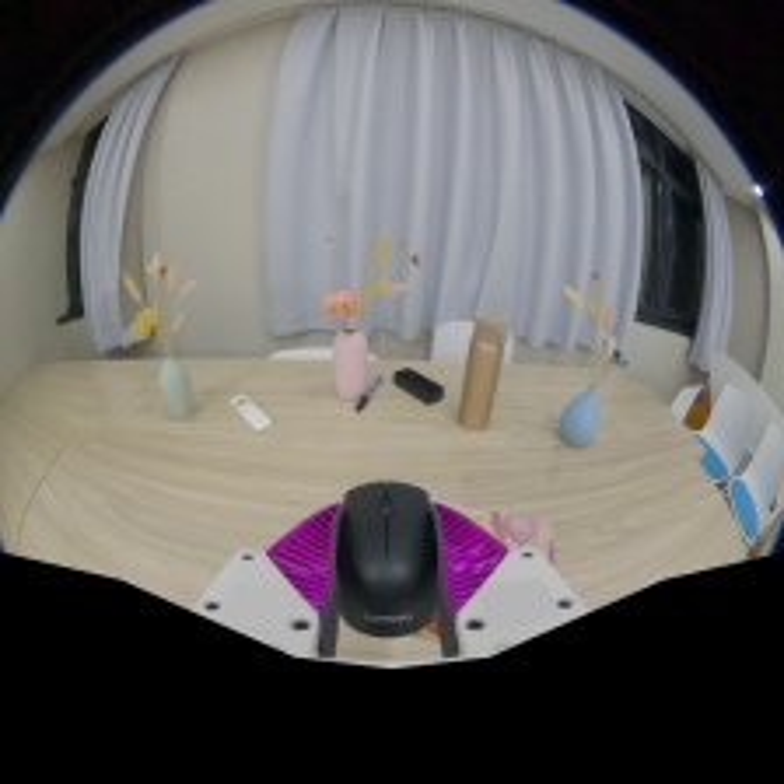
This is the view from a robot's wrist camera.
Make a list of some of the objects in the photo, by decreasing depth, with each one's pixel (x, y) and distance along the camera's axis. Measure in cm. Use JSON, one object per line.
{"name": "white chair", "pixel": [453, 341], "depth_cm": 117.4}
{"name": "white remote control", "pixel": [246, 407], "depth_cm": 59.2}
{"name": "pink vase", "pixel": [348, 348], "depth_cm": 58.9}
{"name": "pink flower", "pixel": [337, 306], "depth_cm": 51.9}
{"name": "blue vase", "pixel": [579, 421], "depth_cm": 50.3}
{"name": "blue vase", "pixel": [176, 390], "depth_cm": 49.8}
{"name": "brown bottle", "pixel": [491, 334], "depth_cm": 48.9}
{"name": "pink flower", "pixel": [516, 530], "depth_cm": 37.1}

